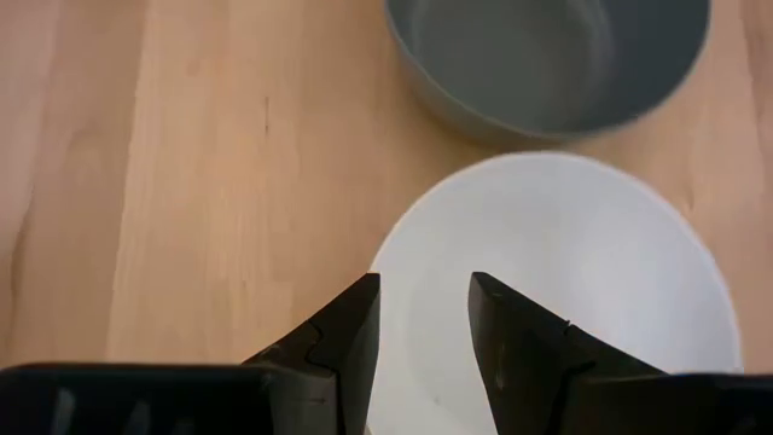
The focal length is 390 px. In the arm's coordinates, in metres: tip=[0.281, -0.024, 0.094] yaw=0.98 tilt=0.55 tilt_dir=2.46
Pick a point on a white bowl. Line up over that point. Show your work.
White bowl: at (544, 219)
Going straight down, the gripper lands at: (401, 294)
Error right in the image ≈ 0.078 m
Error up in the image ≈ 0.039 m
Image right, in the arm's axes = (cos(yaw), sin(yaw)) = (cos(0.98), sin(0.98)) = (0.557, 0.830)
Image up, in the arm's axes = (-sin(yaw), cos(yaw)) = (-0.830, 0.557)
Move = error right × image right + error up × image up = 0.078 × (0.557, 0.830) + 0.039 × (-0.830, 0.557) = (0.011, 0.086) m
Goal = tip + move = (0.281, -0.024) + (0.011, 0.086) = (0.292, 0.062) m
Distance to move = √(0.011² + 0.086²) = 0.087 m
Lined up to begin with (within 0.02 m)? 0.087 ≥ 0.02, so no
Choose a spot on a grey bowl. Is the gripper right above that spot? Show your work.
Grey bowl: at (540, 68)
Going straight down, the gripper lands at: (401, 294)
Error right in the image ≈ 0.086 m
Error up in the image ≈ 0.134 m
Image right, in the arm's axes = (cos(yaw), sin(yaw)) = (cos(0.98), sin(0.98)) = (0.557, 0.830)
Image up, in the arm's axes = (-sin(yaw), cos(yaw)) = (-0.830, 0.557)
Move = error right × image right + error up × image up = 0.086 × (0.557, 0.830) + 0.134 × (-0.830, 0.557) = (-0.063, 0.146) m
Goal = tip + move = (0.281, -0.024) + (-0.063, 0.146) = (0.218, 0.122) m
Distance to move = √((-0.063)² + 0.146²) = 0.159 m
Lined up (within 0.02 m)? 0.159 ≥ 0.02, so no
